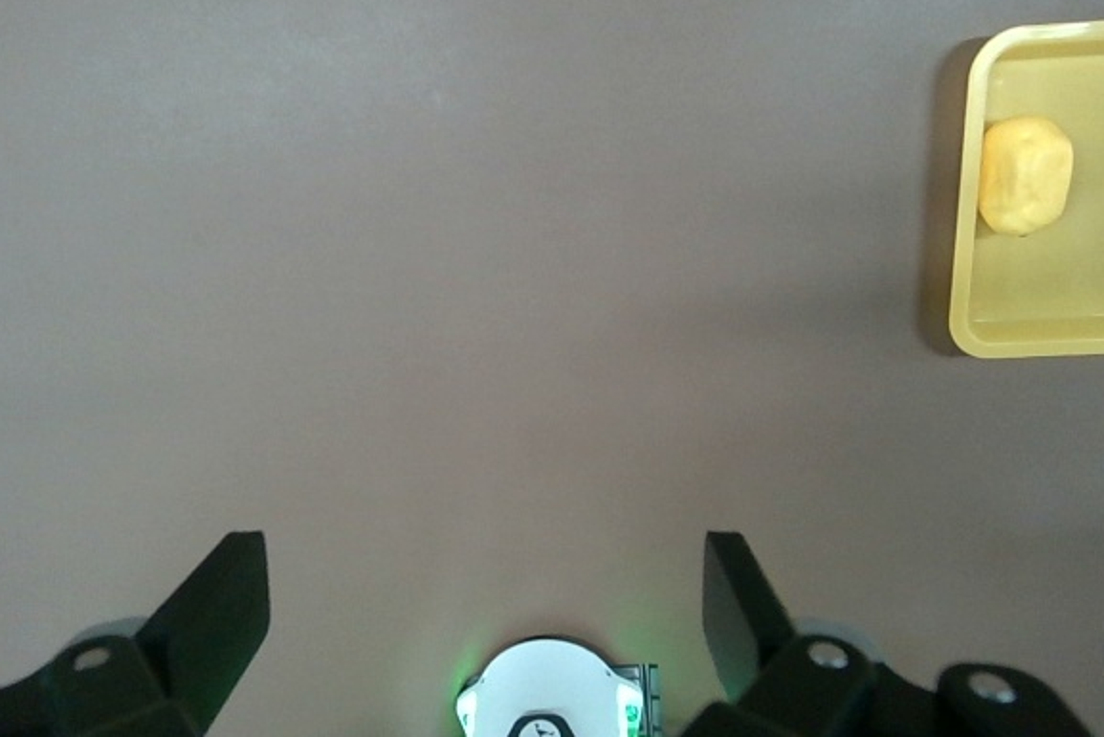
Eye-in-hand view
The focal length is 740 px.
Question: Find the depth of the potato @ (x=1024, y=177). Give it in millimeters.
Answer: 562 millimeters.

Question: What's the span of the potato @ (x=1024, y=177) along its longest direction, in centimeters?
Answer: 8.9 centimeters.

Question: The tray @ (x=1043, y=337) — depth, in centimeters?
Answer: 61.4 centimeters.

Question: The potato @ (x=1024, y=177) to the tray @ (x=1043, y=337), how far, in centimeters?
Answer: 14.5 centimeters.

